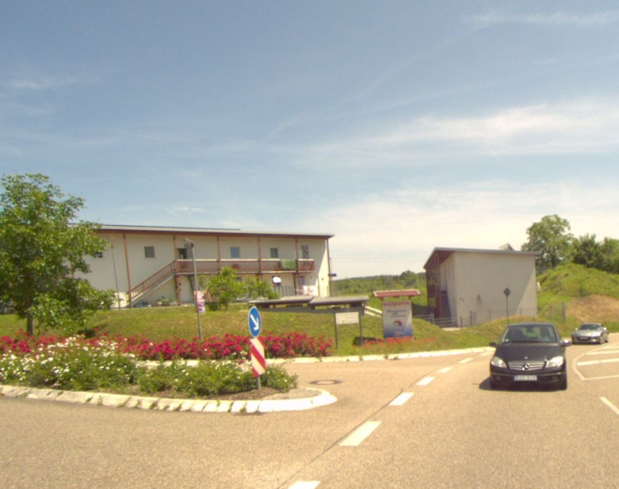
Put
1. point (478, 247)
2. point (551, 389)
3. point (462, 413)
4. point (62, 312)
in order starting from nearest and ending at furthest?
point (462, 413)
point (551, 389)
point (62, 312)
point (478, 247)

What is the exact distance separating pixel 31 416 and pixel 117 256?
125 ft

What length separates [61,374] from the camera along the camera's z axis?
482 inches

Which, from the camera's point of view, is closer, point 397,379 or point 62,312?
point 397,379

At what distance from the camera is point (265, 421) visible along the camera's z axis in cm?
855

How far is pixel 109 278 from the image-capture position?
153 ft

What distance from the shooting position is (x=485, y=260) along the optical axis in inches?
1531

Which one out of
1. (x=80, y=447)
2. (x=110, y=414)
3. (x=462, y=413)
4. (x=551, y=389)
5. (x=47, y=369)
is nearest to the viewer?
(x=80, y=447)

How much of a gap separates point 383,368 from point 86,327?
43.4 ft

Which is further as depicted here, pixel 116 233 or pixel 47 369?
pixel 116 233

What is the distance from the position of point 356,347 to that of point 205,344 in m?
6.21

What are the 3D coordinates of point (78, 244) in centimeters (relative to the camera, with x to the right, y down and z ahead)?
(-890, 28, 2370)

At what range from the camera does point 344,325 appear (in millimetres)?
24109

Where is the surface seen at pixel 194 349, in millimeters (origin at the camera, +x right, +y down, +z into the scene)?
(-4075, 4078, 19974)

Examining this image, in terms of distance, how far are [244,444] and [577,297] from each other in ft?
144

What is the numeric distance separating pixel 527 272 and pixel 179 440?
36.3m

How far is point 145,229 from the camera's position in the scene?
46.6 meters

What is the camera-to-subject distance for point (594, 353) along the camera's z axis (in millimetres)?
16325

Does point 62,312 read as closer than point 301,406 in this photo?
No

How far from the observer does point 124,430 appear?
8.62m

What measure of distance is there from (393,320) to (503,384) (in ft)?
39.4

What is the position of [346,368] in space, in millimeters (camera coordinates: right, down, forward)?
(1337, 4254, 16835)

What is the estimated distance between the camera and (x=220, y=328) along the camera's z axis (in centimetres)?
2375
